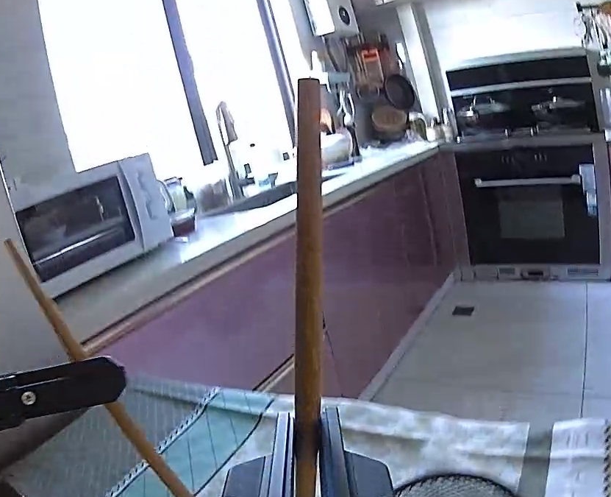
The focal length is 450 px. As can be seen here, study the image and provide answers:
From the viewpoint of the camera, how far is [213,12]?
6.664ft

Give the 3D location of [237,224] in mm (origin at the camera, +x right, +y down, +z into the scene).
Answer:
(-181, -66, 1196)

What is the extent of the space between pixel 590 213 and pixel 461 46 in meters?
1.307

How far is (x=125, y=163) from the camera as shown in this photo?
3.331 ft

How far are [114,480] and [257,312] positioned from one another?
709 millimetres

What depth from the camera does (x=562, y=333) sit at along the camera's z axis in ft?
5.633

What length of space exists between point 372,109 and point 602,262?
1656mm

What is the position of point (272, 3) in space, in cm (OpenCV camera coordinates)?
(-18.2, -141.5, 231.7)

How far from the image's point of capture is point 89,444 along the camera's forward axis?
47.0 cm

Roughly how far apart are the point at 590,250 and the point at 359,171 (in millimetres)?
1338

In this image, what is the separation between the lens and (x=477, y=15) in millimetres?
2417

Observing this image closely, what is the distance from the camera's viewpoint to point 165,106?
1.755 m

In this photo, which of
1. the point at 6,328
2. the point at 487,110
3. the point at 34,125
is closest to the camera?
the point at 6,328

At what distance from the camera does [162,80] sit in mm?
1742

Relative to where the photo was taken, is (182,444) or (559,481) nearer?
(559,481)

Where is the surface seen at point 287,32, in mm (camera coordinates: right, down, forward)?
(-95, -1228, 2345)

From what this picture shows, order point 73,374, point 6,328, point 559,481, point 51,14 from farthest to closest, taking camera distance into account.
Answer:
point 51,14, point 6,328, point 559,481, point 73,374

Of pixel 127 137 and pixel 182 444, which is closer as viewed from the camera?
pixel 182 444

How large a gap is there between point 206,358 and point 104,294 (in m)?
0.261

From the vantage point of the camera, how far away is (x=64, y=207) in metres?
0.896

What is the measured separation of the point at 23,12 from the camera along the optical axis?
3.562 feet

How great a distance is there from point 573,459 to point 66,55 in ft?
5.711

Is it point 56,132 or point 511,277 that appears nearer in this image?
point 56,132
